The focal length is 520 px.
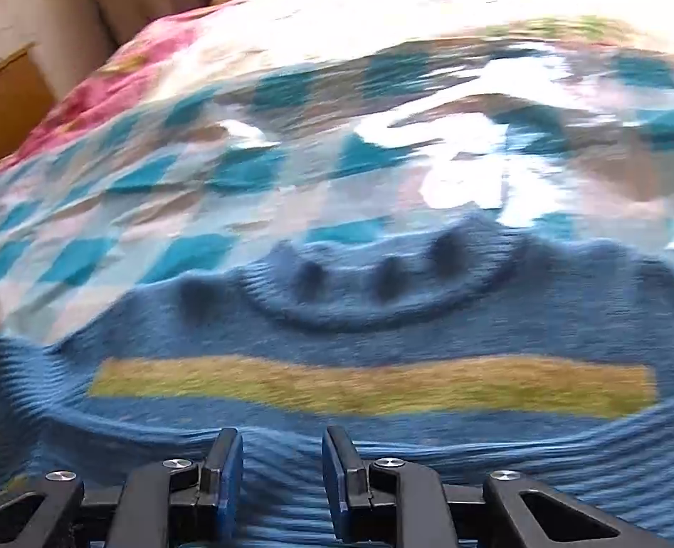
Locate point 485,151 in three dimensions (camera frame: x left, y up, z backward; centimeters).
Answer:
(-10.0, 8.2, -33.9)

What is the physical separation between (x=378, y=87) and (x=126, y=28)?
2.165m

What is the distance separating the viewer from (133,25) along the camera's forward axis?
6.887 ft

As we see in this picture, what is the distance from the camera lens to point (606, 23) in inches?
17.51

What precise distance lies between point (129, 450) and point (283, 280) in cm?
11.7

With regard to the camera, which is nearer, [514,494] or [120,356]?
[514,494]

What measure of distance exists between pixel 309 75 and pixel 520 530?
1.590 feet

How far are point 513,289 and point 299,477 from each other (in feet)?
0.401

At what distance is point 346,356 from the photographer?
0.773ft

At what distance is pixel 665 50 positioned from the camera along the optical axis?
400 millimetres

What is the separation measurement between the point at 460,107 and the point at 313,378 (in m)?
0.255

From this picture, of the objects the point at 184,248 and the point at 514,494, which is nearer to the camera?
the point at 514,494

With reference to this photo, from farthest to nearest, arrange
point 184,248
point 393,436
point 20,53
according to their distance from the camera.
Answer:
point 20,53 > point 184,248 > point 393,436

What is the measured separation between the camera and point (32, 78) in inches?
52.74

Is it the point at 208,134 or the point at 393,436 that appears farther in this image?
the point at 208,134

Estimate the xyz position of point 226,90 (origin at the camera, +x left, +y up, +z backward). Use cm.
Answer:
(11.1, 19.3, -52.4)

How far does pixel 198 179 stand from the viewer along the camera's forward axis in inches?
16.98

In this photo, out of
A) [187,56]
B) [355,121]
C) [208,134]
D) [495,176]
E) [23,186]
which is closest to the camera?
[495,176]

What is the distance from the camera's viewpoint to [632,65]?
1.255ft

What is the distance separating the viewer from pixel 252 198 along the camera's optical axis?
392mm

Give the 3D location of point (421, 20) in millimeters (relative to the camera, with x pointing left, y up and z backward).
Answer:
(-113, 322, -617)

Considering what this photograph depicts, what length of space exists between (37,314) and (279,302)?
0.686 feet

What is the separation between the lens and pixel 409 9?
0.673 metres
